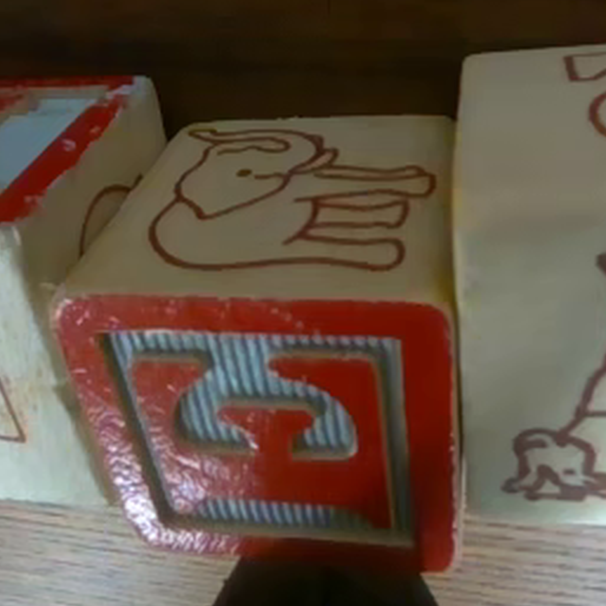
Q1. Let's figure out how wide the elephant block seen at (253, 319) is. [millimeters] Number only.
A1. 29

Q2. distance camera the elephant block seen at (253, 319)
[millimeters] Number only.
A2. 53

